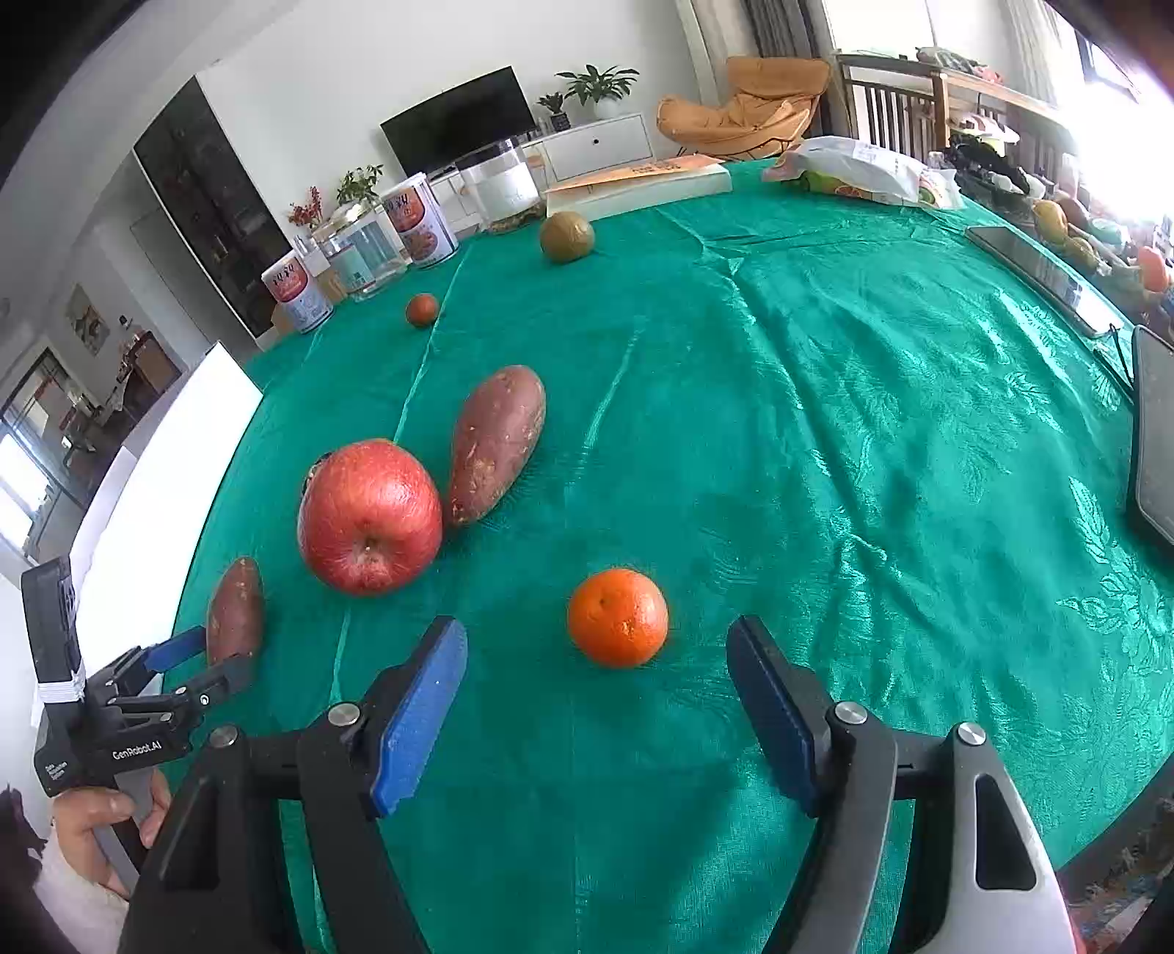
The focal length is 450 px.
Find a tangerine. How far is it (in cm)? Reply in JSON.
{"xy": [617, 617], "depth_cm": 13.7}
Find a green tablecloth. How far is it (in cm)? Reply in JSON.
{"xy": [808, 412], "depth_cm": 19.2}
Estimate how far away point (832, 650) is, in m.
0.133
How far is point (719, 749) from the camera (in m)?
0.126
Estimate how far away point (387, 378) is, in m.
0.340
